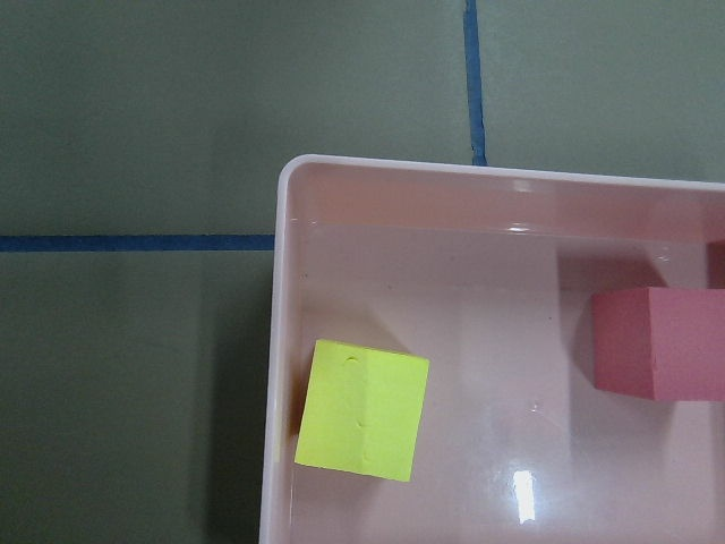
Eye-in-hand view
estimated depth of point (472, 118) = 362 millimeters
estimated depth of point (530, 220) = 327 millimeters
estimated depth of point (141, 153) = 339 millimeters
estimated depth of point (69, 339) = 324 millimeters
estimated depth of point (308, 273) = 338 millimeters
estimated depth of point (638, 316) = 304 millimeters
